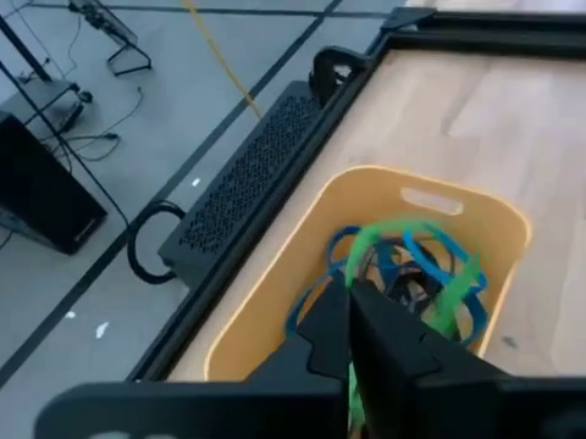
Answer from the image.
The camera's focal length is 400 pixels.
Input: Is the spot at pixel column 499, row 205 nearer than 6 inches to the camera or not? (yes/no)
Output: No.
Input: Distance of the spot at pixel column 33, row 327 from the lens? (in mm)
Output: About 1493 millimeters.
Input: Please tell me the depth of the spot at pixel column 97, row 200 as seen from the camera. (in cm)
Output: About 186.9 centimeters.
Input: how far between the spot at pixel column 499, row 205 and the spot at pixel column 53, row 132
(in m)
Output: About 2.307 meters.
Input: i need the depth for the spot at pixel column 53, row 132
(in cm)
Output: About 206.3 centimeters.
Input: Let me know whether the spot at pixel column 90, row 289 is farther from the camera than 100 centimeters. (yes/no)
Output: Yes.
